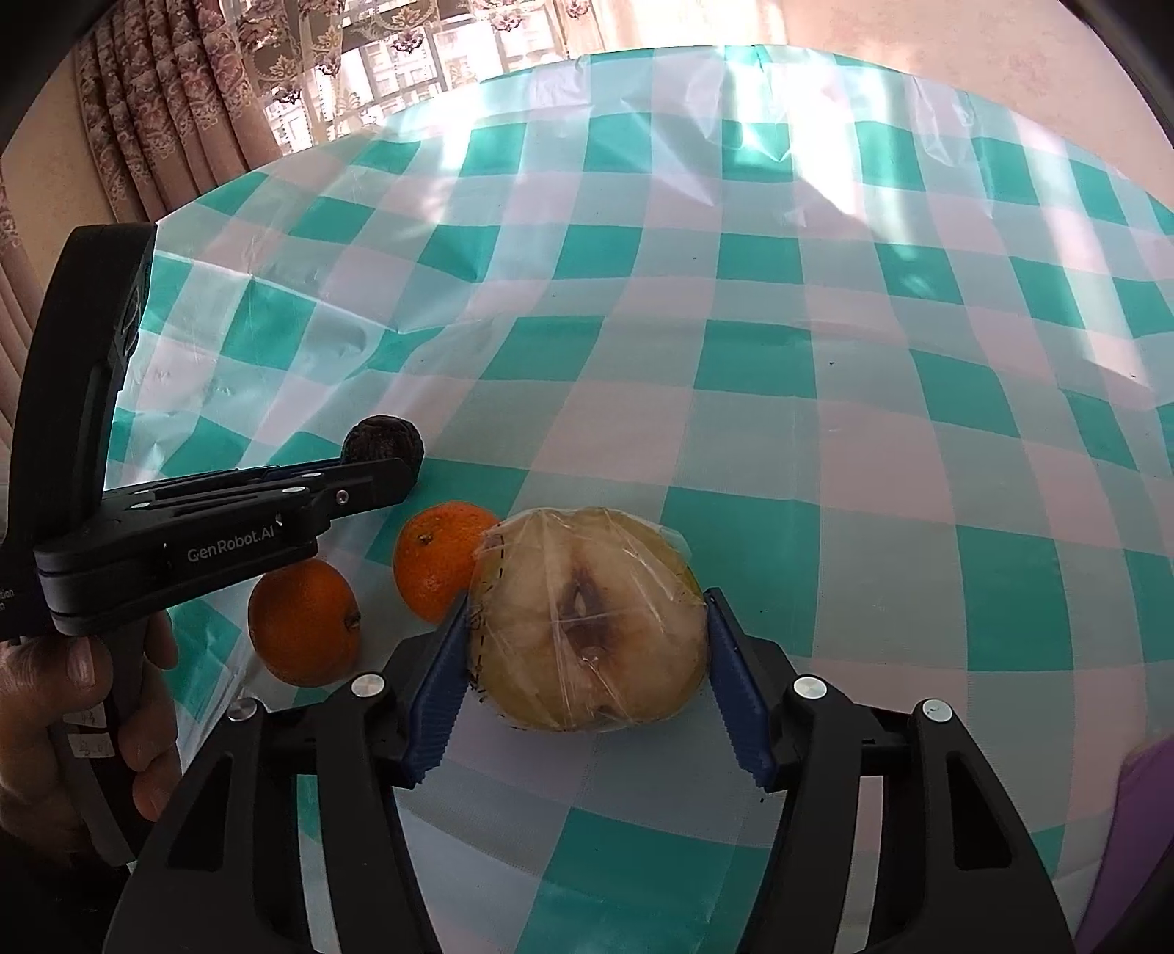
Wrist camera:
1. In the camera image, which one lacks the other on its right side: the orange located at (303, 610) or the pale fruit located at (588, 614)?
The pale fruit
2. In a swap of the pale fruit located at (588, 614) and the orange located at (303, 610), is the pale fruit located at (588, 614)'s trip across the image toward the left or right?
Left
